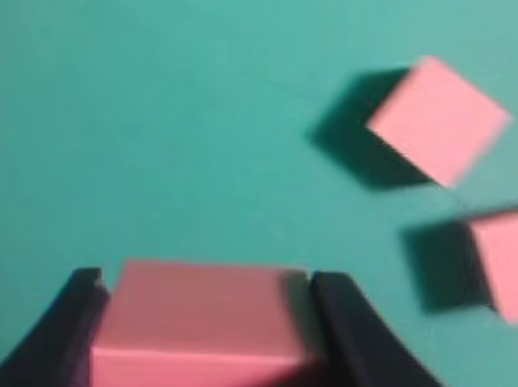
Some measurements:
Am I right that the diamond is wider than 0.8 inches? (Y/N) Y
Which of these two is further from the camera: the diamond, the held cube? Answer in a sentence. Of the pair the diamond and the held cube, the one farther out is the diamond.
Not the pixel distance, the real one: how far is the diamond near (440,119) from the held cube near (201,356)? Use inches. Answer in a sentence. The direct distance between the diamond and the held cube works out to 6.4 inches.
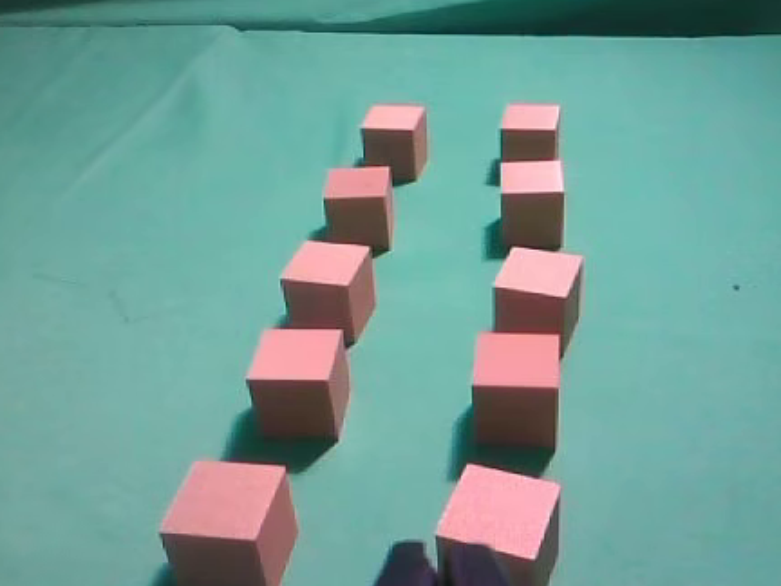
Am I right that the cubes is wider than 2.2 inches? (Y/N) N
